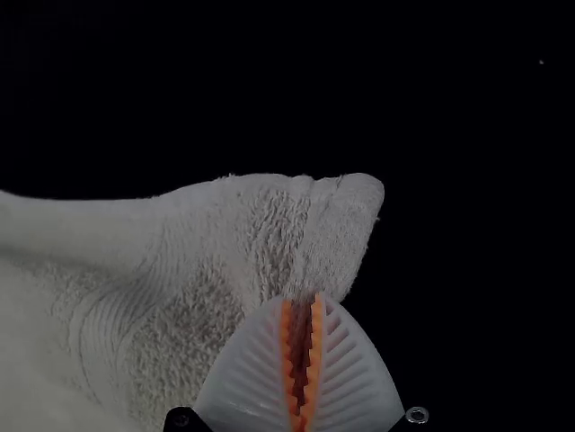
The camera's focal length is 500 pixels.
Q: I'd like the distance from the camera to pixel (236, 400). Roughly is fine.
A: 10 cm
Q: Is pixel (242, 397) less than 7 cm away from where the picture was taken? Yes or no?
A: no
